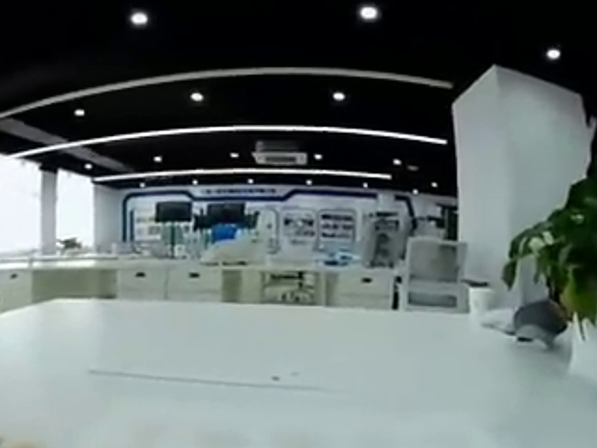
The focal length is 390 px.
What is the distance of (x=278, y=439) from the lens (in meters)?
0.24

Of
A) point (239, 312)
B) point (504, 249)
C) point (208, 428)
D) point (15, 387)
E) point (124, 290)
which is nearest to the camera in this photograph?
point (208, 428)

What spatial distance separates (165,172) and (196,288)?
3.38 m

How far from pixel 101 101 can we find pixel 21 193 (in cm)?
195.1

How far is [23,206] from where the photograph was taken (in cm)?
487.9

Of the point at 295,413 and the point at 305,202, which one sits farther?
the point at 305,202

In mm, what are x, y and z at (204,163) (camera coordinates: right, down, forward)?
(-1360, -935, 5763)

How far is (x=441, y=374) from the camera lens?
50.0 cm

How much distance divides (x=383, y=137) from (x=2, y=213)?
5665 millimetres

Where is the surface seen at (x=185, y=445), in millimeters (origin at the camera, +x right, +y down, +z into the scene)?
(-69, 141, 217)

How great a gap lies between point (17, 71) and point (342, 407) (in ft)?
14.57

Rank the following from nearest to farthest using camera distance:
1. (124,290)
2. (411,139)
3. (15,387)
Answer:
(15,387), (124,290), (411,139)

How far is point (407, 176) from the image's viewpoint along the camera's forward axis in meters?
5.92

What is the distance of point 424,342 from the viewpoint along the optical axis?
0.68 metres

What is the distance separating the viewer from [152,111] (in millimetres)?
5051

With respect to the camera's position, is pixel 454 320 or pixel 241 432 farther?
pixel 454 320

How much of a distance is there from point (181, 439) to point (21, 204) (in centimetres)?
611.7

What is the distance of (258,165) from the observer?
5787mm

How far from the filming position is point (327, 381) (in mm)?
455

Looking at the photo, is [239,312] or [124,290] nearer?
[239,312]

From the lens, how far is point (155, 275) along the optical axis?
2702 mm

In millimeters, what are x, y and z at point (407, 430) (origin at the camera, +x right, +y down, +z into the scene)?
(90, 149, 263)

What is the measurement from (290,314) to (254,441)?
679 mm
